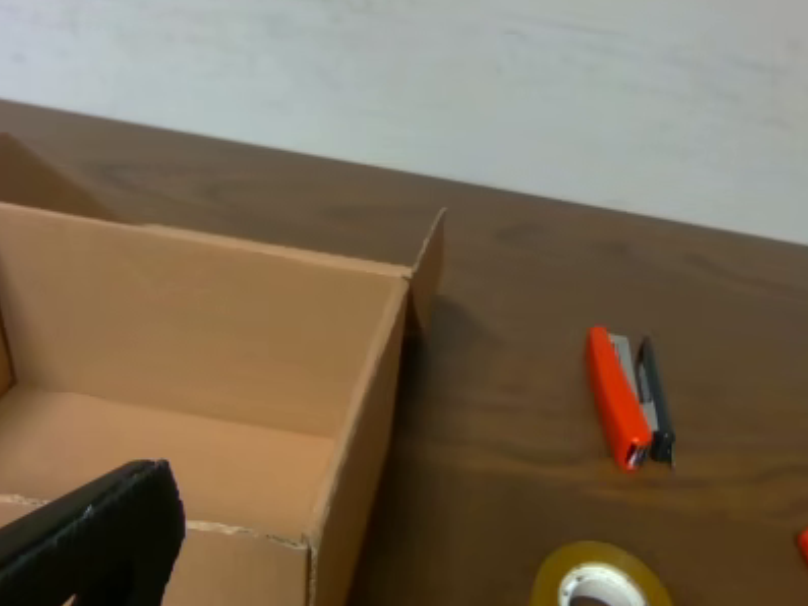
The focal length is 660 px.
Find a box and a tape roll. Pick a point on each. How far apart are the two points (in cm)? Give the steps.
Box: at (78, 342), depth ~ 30.9 cm
Tape roll: at (589, 568), depth ~ 26.9 cm
Offset in the image plane ~ 25.0 cm
Depth offset = 30.9 - 26.9 = 4.0 cm
Straight-line distance = sqrt(offset in the image plane**2 + depth offset**2) = sqrt(25.0**2 + 4.0**2) = 25.3 cm
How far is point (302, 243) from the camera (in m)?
0.482
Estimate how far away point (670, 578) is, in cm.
28.8
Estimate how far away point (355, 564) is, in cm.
26.2
